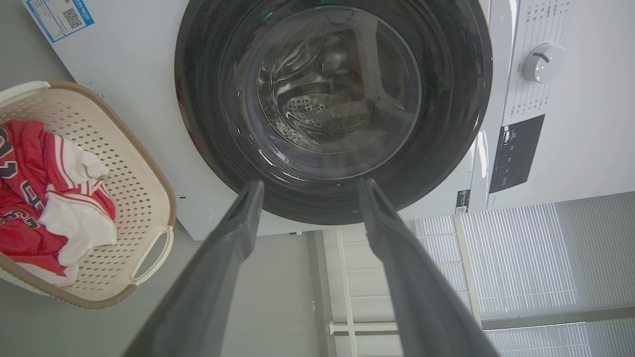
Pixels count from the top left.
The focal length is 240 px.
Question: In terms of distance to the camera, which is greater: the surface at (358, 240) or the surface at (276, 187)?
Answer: surface at (358, 240)

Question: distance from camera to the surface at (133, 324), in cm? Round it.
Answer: 51

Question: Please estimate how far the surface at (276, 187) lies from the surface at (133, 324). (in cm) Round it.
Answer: 43

